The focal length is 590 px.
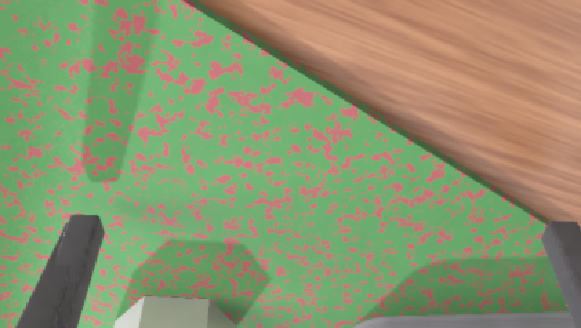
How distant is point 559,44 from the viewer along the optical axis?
0.111 meters

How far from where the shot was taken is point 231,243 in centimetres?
15.3

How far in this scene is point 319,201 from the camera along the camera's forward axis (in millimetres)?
141

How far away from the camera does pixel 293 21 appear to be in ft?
0.348
